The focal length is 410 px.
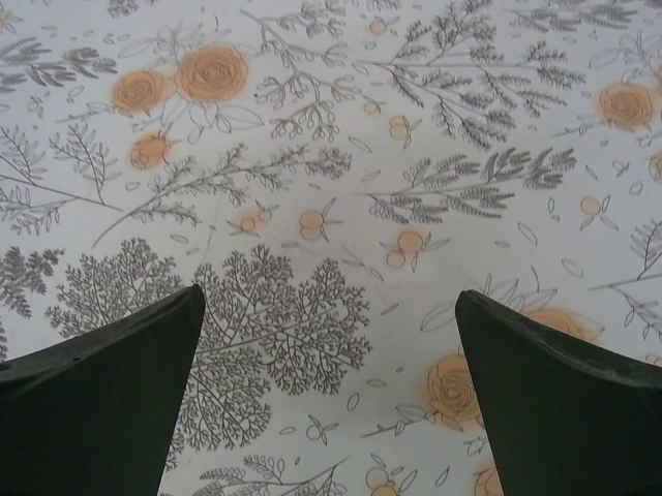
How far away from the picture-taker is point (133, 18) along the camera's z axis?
236 mm

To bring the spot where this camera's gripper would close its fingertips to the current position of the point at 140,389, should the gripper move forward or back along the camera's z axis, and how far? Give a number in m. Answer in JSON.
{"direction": "back", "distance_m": 0.047}

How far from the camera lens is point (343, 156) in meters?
0.20

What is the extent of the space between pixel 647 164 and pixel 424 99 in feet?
0.38

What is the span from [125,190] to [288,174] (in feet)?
0.27

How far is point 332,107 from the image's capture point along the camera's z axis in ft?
0.70

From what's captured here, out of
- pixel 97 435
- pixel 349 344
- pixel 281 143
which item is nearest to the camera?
pixel 97 435

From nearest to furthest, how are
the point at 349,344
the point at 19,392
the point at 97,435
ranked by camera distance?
the point at 19,392 < the point at 97,435 < the point at 349,344

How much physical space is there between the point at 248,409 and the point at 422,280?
0.09 metres

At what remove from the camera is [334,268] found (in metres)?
0.19

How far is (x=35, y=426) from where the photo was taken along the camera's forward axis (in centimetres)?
6.7

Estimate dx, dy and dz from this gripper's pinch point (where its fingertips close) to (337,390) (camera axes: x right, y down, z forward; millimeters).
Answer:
(4, 41, 21)

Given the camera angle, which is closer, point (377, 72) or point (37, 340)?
point (37, 340)

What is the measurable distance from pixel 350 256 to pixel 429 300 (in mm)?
41

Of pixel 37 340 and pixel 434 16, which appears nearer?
pixel 37 340

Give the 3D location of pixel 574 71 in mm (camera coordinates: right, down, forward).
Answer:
(131, -95, 219)

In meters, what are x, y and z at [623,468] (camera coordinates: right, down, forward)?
(0.047, 0.036, 0.066)

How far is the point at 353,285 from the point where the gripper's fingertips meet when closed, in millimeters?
37

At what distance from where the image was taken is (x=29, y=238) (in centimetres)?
19.4

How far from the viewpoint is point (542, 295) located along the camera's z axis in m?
0.18

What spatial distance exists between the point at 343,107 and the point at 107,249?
137 millimetres

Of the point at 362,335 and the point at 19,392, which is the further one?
the point at 362,335

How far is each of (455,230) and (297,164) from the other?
84 millimetres

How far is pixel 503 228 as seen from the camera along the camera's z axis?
19.1cm

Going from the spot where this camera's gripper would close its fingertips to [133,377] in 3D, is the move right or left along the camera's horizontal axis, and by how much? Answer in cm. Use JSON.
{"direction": "left", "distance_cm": 4.7}

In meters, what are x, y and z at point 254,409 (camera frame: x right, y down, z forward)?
(-0.033, 0.068, 0.169)

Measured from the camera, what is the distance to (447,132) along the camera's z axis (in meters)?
0.21
